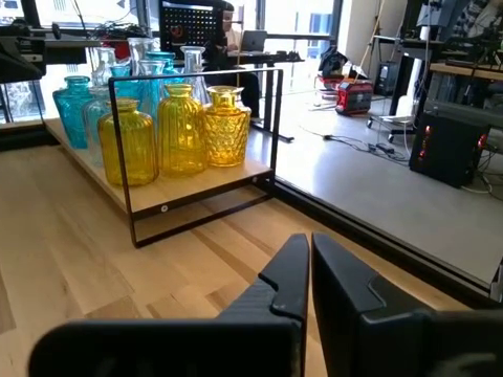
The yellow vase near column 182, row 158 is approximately 2.0 in in width.
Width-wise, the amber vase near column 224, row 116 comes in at 2.4 in.
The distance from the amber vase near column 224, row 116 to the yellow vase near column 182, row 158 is 3.1 in.
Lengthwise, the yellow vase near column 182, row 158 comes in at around 4.4 in.
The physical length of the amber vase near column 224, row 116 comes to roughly 4.2 in.
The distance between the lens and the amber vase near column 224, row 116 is 17.6 in.
